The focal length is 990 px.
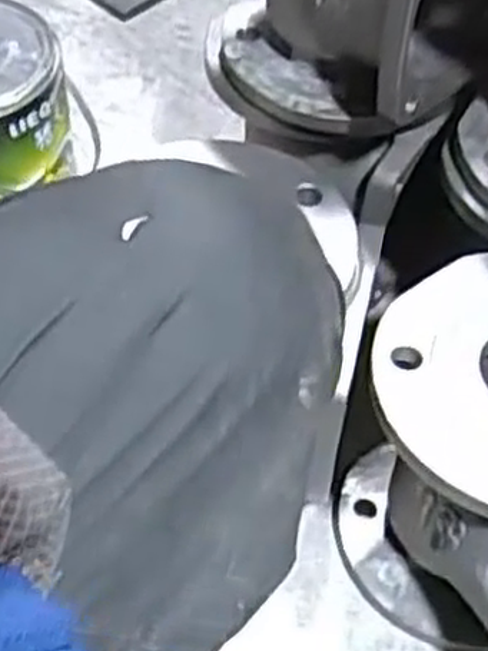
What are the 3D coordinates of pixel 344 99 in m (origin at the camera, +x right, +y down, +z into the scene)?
(0.065, -0.148, 0.670)

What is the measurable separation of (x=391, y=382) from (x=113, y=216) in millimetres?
293

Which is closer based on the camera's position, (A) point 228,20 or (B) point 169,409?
(B) point 169,409

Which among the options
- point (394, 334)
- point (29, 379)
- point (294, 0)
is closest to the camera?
point (29, 379)

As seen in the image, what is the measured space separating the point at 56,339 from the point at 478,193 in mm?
396

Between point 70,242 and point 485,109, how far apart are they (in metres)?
0.42

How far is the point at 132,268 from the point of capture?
0.30m

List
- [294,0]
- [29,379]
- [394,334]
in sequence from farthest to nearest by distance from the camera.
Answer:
[294,0] → [394,334] → [29,379]

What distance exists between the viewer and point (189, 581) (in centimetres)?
31.6

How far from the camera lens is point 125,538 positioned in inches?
12.16

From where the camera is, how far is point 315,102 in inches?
26.45

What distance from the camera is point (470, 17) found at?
2.243 ft

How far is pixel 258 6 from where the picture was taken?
71.8cm

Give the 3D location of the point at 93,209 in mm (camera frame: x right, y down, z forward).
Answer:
(-47, -36, 308)

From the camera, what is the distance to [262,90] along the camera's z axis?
26.69 inches

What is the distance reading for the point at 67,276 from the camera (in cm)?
29.8

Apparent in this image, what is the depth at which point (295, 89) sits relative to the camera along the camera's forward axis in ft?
2.23

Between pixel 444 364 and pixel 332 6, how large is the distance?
0.23 m

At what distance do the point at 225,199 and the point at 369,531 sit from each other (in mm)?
432

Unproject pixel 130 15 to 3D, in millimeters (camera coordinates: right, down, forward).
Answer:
(-122, -328, 1069)

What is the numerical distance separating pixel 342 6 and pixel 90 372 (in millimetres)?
384

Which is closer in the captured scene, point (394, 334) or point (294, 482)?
point (294, 482)
